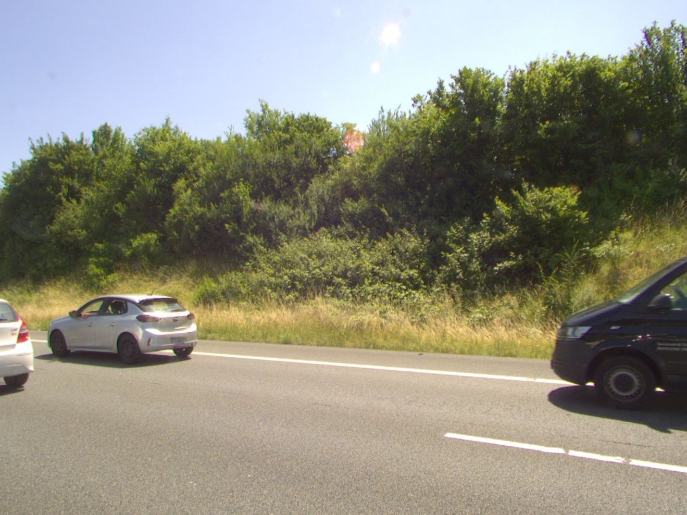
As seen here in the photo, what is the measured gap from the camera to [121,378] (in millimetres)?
8682

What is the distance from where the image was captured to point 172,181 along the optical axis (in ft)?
110

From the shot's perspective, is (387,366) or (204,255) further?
(204,255)

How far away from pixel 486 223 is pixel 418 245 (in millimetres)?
2535

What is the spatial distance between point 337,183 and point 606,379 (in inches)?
827

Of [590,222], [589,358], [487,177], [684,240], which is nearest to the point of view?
[589,358]

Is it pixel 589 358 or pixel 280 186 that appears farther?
pixel 280 186

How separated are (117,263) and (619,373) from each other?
2857cm

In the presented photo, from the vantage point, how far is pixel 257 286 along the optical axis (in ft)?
73.2

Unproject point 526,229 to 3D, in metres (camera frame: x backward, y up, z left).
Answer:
(-18.24, 0.89, -6.27)

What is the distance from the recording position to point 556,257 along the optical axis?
1716 cm

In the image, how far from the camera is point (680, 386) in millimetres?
6298

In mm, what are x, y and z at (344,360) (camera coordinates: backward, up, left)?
(-11193, -2184, -8)

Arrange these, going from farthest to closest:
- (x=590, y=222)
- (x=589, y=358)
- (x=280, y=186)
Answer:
1. (x=280, y=186)
2. (x=590, y=222)
3. (x=589, y=358)

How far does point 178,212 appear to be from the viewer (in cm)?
2951

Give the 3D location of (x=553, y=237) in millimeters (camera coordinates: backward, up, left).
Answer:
(-17918, 613, -7053)

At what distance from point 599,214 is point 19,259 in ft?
115

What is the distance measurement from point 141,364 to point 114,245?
22.5 m

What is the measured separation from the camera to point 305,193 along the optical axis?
27.6m

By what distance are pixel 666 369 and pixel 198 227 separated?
80.5ft

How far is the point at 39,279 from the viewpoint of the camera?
32.6 m

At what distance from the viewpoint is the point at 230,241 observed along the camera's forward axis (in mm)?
27435

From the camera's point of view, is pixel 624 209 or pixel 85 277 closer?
pixel 624 209
